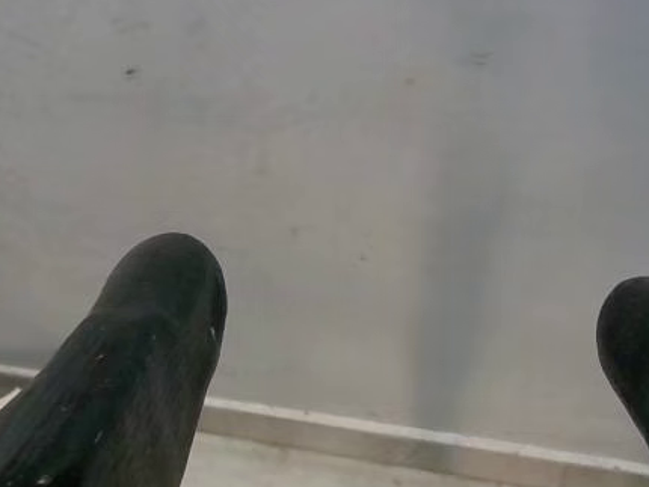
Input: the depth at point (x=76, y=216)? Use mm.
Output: roughly 883 millimetres
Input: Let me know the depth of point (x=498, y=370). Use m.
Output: roughly 0.822 metres
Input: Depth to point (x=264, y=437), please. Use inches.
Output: roughly 40.2 inches
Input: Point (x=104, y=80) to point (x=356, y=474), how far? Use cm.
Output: roughly 67.5 centimetres
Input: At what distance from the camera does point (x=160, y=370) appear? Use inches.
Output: roughly 2.9 inches
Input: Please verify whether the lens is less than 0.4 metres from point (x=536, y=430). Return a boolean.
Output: false
